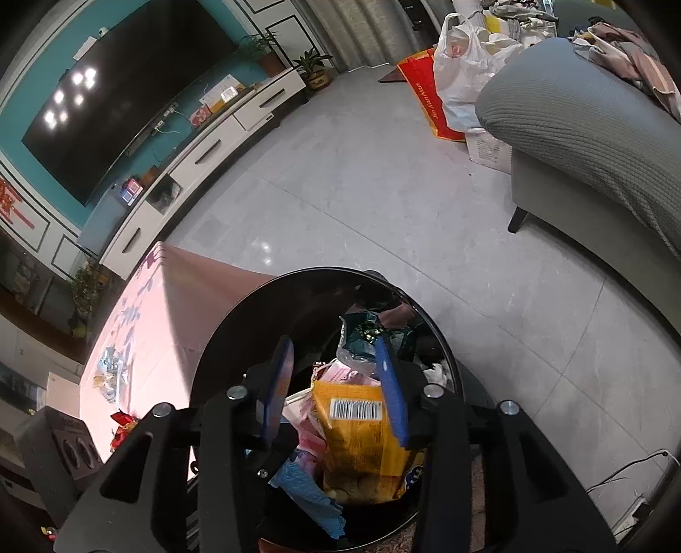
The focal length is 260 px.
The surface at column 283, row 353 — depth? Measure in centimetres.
10.4cm.

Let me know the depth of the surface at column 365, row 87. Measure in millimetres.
1471mm.

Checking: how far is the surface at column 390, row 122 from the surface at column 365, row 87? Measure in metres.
0.697m.

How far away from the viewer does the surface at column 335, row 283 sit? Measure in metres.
0.218m.

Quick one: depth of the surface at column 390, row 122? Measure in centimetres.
108.1cm.

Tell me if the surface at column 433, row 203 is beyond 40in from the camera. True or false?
False.

